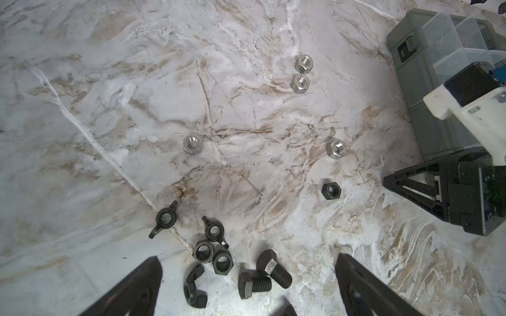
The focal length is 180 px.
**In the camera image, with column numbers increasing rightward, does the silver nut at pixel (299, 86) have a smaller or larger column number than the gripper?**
larger

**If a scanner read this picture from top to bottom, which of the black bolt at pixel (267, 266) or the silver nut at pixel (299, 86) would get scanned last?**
the black bolt

